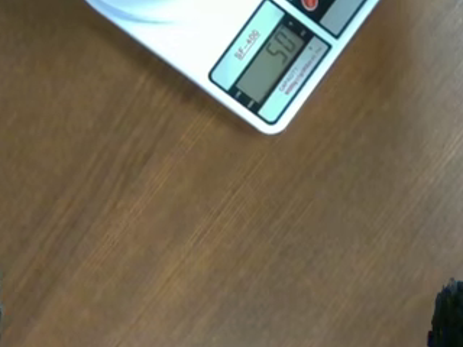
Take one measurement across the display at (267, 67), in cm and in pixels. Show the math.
True size ~ 5.0 cm
Opposite edges: (248, 94), (293, 34)
Size in the image = sqrt((293 - 248)**2 + (94 - 34)**2) = 75 px
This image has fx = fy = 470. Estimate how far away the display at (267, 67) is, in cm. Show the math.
Depth = focal length * true size / size in the image = 470 * 5.0 / 75 = 31.3 cm
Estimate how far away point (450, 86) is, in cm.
32.6
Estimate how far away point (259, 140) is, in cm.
32.8
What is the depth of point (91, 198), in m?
0.329
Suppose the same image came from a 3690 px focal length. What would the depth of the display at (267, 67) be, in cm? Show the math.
Depth = focal length * true size / size in the image = 3690 * 5.0 / 75 = 246.0 cm
